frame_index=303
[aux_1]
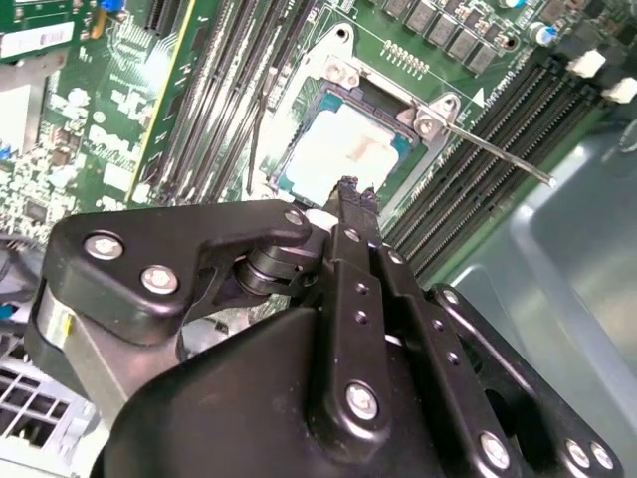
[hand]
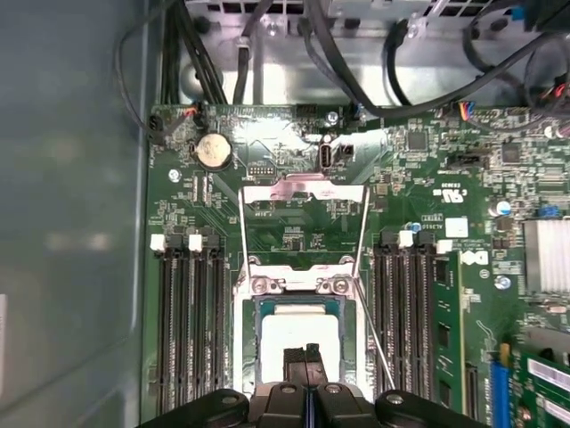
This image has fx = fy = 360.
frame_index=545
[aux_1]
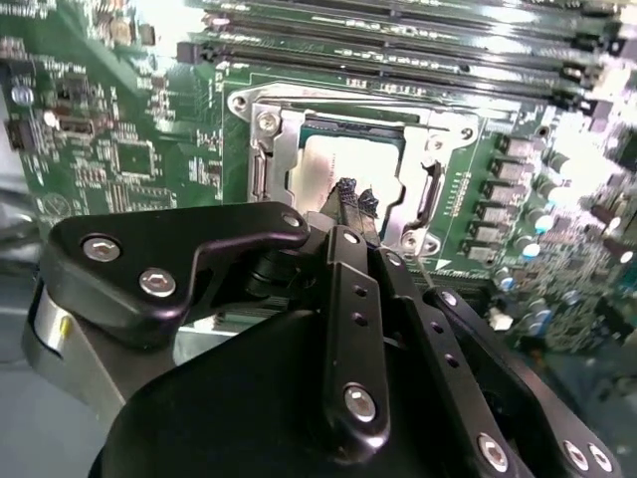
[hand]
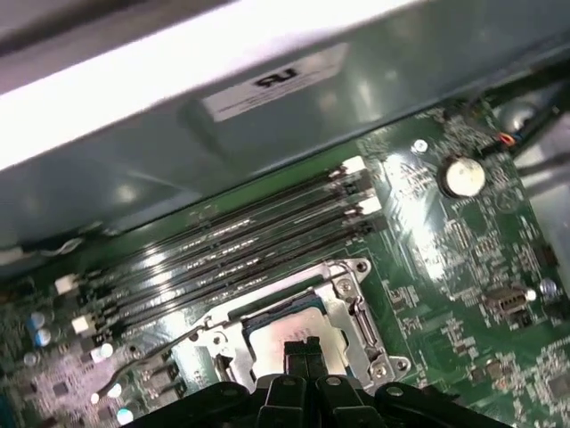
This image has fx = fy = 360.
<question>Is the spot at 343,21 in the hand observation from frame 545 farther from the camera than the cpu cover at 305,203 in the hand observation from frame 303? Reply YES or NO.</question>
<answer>NO.</answer>
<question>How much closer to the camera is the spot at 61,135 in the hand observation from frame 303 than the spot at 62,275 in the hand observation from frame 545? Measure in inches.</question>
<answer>2.0 inches.</answer>
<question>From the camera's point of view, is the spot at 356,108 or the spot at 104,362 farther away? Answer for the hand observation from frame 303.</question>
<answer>The spot at 356,108.</answer>
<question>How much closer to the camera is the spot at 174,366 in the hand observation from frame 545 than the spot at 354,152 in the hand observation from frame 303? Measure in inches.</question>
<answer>1.2 inches.</answer>
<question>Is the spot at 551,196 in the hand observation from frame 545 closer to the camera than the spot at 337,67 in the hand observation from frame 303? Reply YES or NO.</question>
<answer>NO.</answer>
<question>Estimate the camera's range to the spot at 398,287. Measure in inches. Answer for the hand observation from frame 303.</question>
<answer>Around 8.0 inches.</answer>
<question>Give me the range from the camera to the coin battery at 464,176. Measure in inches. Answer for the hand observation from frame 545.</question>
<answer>Around 7.0 inches.</answer>
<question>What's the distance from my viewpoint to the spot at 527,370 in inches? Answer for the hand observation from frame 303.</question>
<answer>Around 7.0 inches.</answer>
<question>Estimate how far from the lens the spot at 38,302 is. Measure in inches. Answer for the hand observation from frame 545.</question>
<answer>Around 7.2 inches.</answer>
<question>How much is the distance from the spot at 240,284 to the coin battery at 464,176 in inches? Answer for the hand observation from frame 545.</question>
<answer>Around 5.0 inches.</answer>
